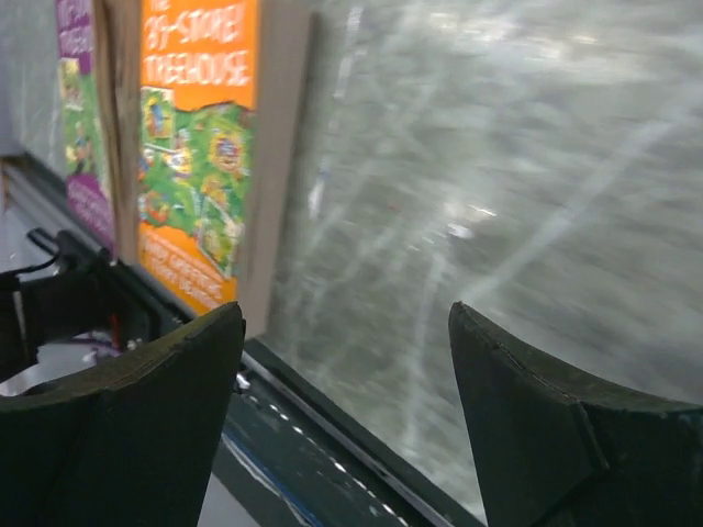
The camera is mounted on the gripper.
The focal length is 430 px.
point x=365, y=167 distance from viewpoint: 0.214 m
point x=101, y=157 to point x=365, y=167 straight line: 0.230 m
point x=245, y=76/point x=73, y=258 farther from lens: point x=73, y=258
